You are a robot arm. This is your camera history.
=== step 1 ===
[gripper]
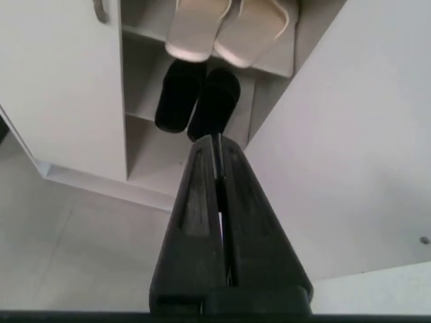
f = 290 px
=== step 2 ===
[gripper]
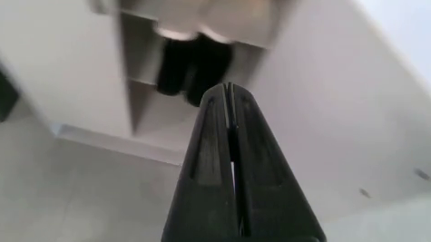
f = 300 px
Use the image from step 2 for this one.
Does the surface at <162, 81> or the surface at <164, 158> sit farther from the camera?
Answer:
the surface at <164, 158>
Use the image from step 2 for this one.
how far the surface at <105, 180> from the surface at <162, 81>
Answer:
459 mm
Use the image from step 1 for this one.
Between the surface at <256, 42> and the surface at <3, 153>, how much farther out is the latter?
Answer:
458 mm
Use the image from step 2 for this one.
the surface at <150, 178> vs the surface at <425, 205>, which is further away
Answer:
the surface at <425, 205>
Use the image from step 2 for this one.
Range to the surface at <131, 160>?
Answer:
1032 mm
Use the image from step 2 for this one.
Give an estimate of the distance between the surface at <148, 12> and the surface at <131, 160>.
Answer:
620 mm
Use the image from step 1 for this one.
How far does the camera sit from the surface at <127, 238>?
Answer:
902 mm
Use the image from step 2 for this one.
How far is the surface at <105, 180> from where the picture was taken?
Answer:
997 mm
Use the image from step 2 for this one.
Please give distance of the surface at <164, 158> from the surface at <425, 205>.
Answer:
1014 mm
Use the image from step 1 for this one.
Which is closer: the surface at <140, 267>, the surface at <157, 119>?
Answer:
the surface at <157, 119>
